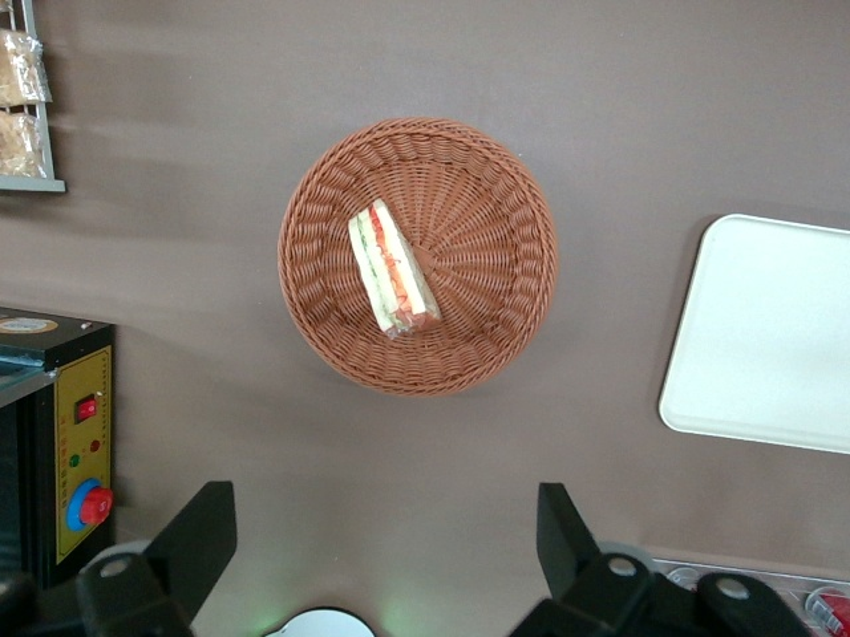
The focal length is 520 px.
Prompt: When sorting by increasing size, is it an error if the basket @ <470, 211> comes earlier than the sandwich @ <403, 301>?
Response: Yes

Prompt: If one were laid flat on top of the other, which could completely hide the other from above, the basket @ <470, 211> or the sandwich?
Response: The basket

